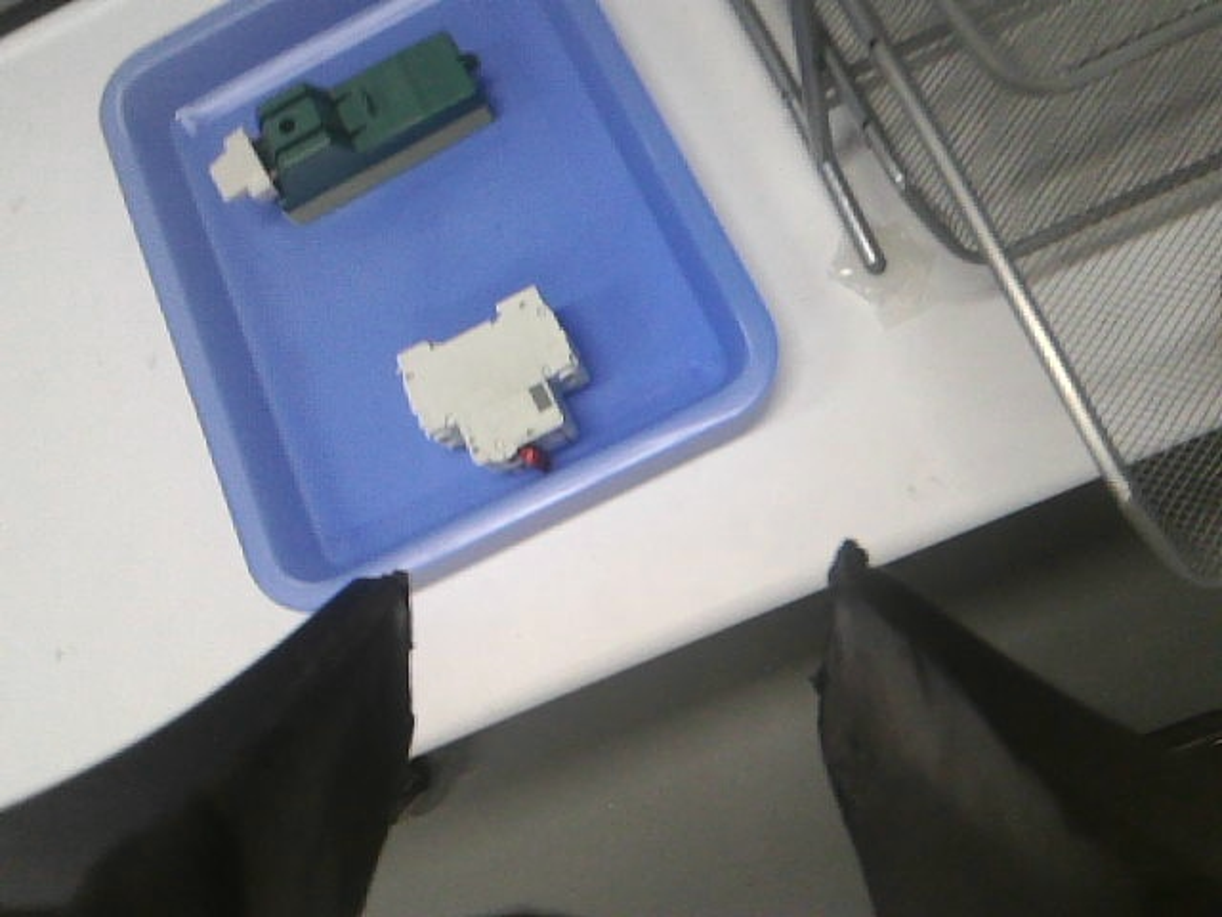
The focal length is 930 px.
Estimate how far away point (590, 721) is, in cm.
120.1
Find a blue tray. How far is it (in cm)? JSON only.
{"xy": [631, 228], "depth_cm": 45.2}
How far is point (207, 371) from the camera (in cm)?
44.9
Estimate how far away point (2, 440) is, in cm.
49.8
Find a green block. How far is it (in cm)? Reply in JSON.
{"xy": [373, 123], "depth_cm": 45.8}
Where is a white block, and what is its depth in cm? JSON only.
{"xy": [485, 377], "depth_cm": 40.8}
